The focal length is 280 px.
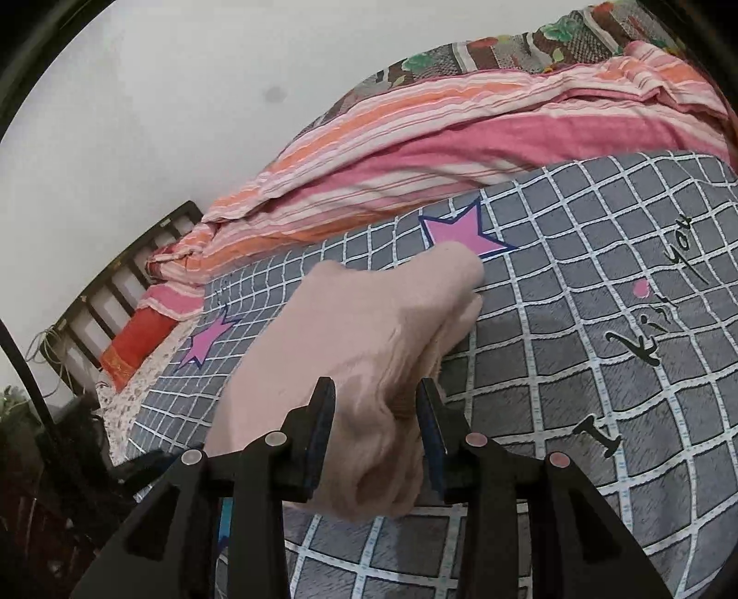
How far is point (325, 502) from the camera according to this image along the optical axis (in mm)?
101

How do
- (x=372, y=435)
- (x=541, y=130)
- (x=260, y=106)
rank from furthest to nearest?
(x=260, y=106) → (x=541, y=130) → (x=372, y=435)

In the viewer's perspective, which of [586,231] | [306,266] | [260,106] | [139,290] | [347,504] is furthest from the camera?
[139,290]

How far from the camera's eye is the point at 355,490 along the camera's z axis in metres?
0.108

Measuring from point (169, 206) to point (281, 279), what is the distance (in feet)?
3.482

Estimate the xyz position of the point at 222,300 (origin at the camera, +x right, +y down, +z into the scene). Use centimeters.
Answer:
(-33.0, -3.1, 55.7)

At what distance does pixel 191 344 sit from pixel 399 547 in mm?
560

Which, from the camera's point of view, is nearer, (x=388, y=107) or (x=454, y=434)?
(x=454, y=434)

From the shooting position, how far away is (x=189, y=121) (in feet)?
2.404

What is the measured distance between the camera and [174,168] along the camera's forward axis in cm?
92.1

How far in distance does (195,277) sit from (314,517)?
0.801 m

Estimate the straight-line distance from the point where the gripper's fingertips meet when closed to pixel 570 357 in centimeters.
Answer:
12.5

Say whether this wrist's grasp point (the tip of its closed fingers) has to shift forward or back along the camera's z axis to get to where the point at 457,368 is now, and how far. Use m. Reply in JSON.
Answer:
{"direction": "forward", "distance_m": 0.066}

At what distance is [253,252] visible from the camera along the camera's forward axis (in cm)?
56.4

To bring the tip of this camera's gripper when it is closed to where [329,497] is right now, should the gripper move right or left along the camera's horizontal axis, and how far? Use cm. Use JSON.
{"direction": "left", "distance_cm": 2.0}

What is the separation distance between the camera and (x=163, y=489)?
0.051 meters

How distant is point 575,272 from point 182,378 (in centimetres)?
56.5

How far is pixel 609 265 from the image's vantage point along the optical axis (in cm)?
18.2

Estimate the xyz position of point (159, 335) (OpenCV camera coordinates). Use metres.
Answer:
(-0.691, 0.067, 0.723)

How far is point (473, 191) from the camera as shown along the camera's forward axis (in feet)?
1.025

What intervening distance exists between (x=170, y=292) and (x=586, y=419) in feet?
3.438

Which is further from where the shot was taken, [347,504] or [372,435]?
[372,435]

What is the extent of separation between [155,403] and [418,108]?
634 millimetres

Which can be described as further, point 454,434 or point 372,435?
point 372,435

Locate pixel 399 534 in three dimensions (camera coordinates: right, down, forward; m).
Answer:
(0.013, 0.113, 0.114)

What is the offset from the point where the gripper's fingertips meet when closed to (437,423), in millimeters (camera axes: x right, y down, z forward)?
(19, -1, -42)

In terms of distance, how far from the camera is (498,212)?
0.287m
